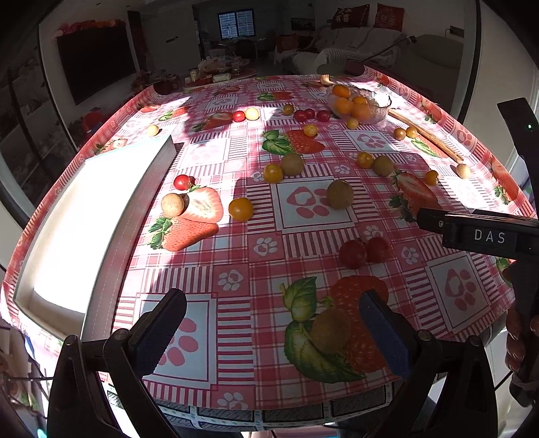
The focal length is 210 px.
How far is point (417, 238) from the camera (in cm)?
16.5
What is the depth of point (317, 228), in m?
0.179
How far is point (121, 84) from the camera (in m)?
1.965
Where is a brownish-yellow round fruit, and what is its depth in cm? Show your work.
Position in the image: (339, 195)
Endpoints: (340, 179), (340, 209)
Apparent size = 209 - 179 = 30 px
Real size ≈ 2.7 cm
Distance = focal length × real size / apparent size = 210 × 2.7 / 30 = 18.9 cm
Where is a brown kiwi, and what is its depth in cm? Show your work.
Position in the image: (292, 163)
Endpoints: (280, 164), (304, 164)
Apparent size = 304 - 280 = 24 px
Real size ≈ 2.5 cm
Distance = focal length × real size / apparent size = 210 × 2.5 / 24 = 21.9 cm
